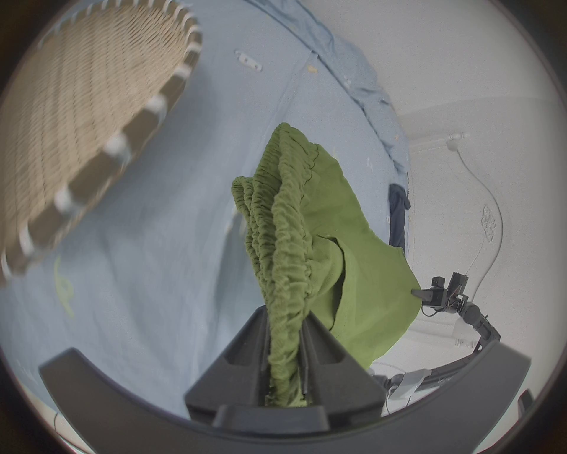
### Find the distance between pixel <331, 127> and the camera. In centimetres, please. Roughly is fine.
Depth: 28cm.

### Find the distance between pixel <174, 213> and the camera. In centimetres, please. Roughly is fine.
Depth: 11cm.

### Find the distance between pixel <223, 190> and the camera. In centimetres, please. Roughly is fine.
Depth: 14cm.

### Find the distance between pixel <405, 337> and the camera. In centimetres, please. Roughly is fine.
Depth: 65cm.

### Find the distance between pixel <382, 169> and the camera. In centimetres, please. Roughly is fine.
Depth: 49cm.

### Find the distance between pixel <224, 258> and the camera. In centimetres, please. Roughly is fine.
Depth: 14cm.

